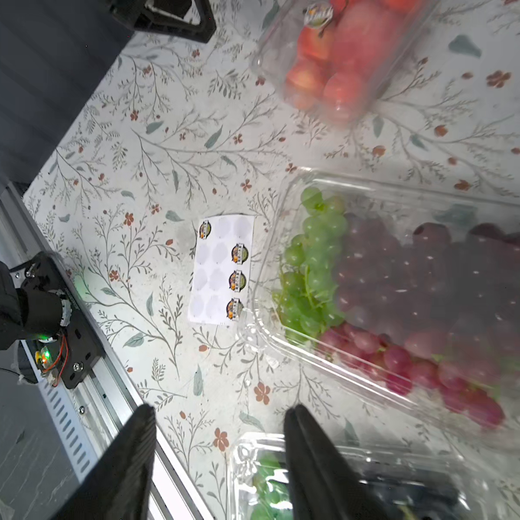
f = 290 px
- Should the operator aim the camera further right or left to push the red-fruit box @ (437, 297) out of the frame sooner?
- left
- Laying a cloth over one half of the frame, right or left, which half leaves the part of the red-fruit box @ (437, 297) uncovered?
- left
